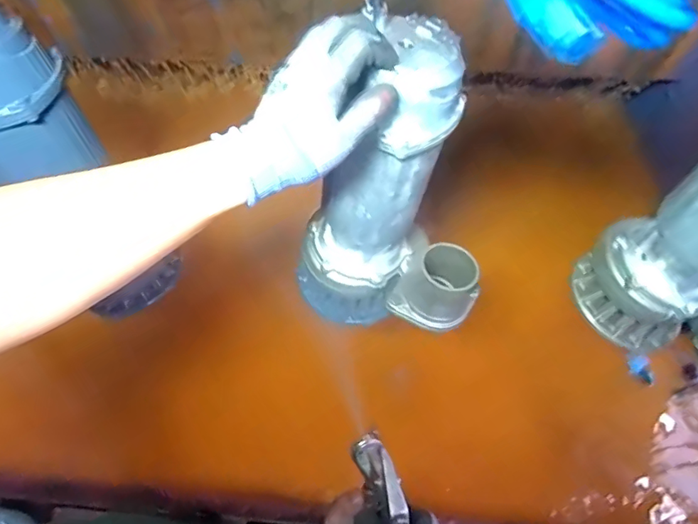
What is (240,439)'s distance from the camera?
49.08 inches

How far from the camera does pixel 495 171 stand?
1.453 m

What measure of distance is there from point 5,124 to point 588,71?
1.324 metres

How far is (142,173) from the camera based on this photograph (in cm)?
38.0

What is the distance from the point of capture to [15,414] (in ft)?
3.669

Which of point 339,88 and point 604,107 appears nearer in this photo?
point 339,88

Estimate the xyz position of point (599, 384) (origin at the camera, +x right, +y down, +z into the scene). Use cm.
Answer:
(56.5, 27.6, 113.1)

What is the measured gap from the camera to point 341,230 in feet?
1.948

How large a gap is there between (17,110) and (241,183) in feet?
0.894

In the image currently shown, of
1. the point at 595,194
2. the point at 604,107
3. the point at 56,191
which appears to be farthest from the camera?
the point at 604,107

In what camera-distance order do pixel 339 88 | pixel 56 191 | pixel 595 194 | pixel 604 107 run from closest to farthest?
pixel 56 191 < pixel 339 88 < pixel 595 194 < pixel 604 107

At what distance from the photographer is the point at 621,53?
1.238m

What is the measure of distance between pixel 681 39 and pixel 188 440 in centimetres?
154.8

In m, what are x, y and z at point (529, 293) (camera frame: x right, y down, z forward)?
(0.453, 0.078, 1.253)

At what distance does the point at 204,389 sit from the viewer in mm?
1269

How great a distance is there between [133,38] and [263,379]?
38.09 inches

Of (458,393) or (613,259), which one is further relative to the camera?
(458,393)

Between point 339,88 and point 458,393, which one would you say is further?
point 458,393

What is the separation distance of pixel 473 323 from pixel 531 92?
80.8 centimetres

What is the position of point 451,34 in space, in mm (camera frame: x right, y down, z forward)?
(99, -221, 484)

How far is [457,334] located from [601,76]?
0.785 metres

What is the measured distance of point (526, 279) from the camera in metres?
1.269

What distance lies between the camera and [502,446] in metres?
1.145
